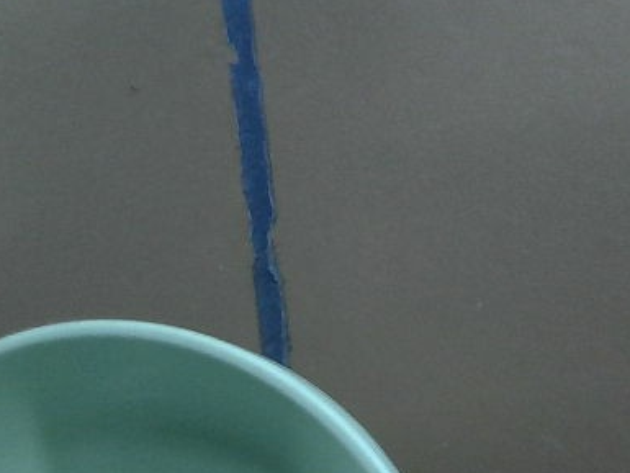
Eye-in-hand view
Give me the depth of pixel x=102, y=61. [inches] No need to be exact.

10 in

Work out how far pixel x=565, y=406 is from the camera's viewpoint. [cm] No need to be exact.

21 cm

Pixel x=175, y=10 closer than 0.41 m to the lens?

yes

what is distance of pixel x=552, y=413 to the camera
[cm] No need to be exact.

21 cm

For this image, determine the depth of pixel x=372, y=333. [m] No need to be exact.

0.22 m

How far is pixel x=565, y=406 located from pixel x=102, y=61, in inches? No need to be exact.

7 in

